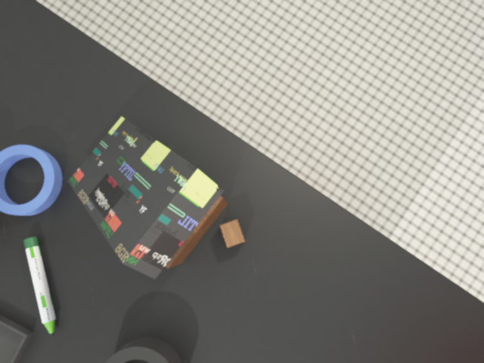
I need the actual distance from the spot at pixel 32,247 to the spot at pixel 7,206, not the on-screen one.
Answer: 7.1 centimetres
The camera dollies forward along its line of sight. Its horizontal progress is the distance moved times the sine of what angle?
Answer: 8°
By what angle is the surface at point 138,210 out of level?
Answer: 42°
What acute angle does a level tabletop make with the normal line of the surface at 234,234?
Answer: 90°
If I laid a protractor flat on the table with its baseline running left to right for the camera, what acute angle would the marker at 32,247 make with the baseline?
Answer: 73°
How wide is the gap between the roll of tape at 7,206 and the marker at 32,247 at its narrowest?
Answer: 3.4 centimetres
